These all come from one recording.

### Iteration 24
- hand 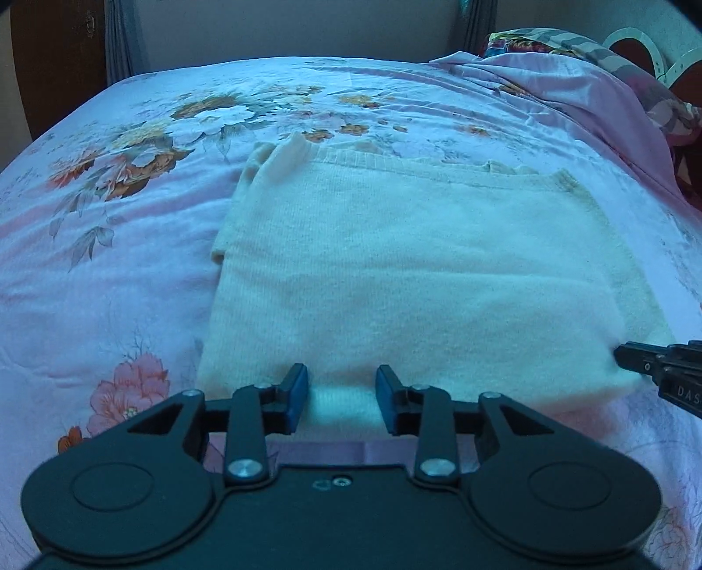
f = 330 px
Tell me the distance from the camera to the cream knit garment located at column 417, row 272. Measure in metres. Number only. 0.208
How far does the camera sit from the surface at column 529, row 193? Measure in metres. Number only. 0.312
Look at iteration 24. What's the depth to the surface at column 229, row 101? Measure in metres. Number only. 0.476
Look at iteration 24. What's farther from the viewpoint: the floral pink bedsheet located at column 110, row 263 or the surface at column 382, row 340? floral pink bedsheet located at column 110, row 263

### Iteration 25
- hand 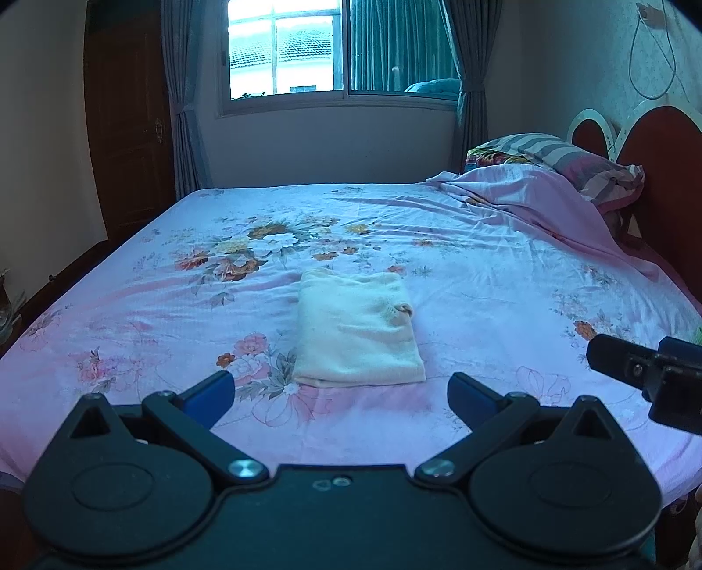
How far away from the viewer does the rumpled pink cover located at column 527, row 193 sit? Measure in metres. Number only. 0.907
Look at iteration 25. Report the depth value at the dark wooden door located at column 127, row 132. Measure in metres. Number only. 1.867
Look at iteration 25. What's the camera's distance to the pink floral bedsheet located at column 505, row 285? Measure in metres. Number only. 0.655
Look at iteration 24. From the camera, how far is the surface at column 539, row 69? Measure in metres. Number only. 0.595
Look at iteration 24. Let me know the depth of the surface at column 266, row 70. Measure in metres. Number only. 0.691
